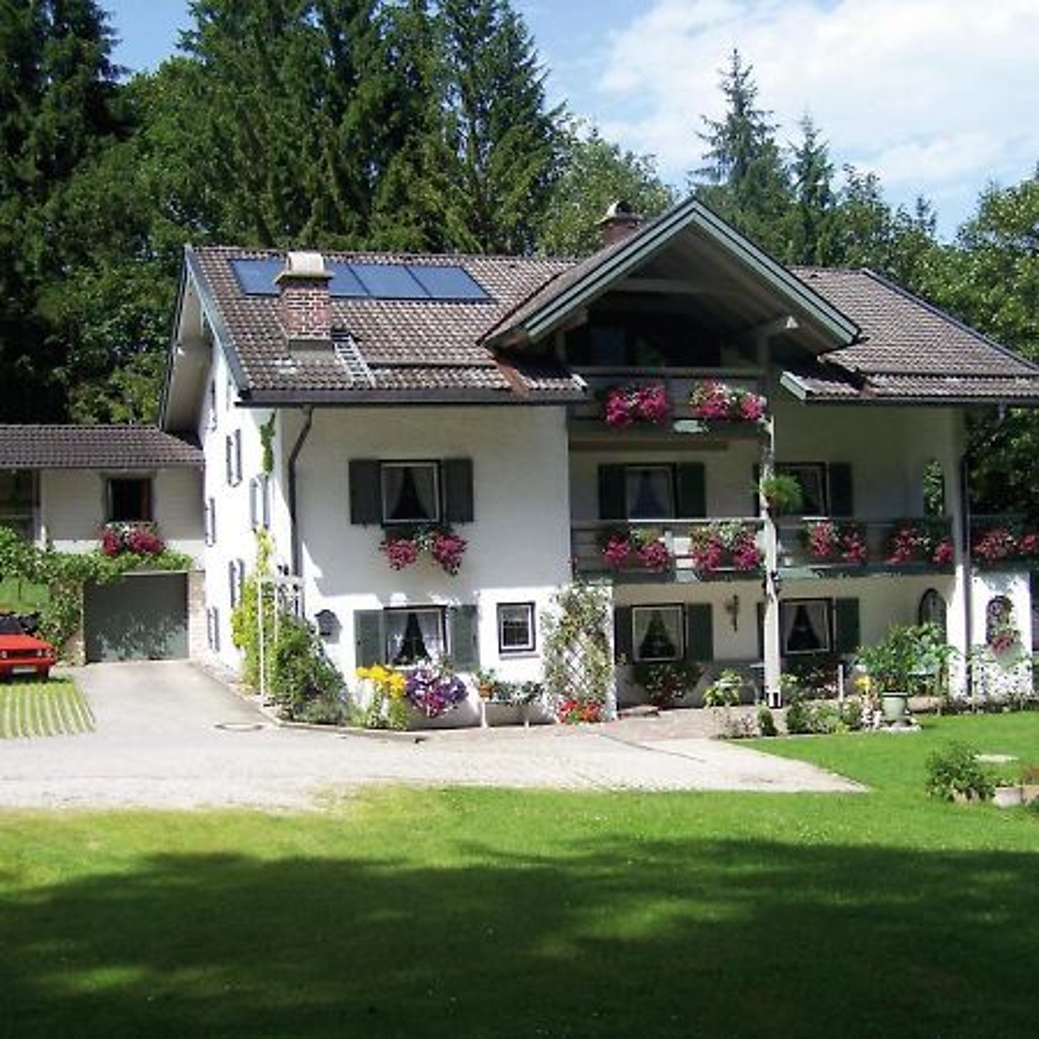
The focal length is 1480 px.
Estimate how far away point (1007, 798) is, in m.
16.188
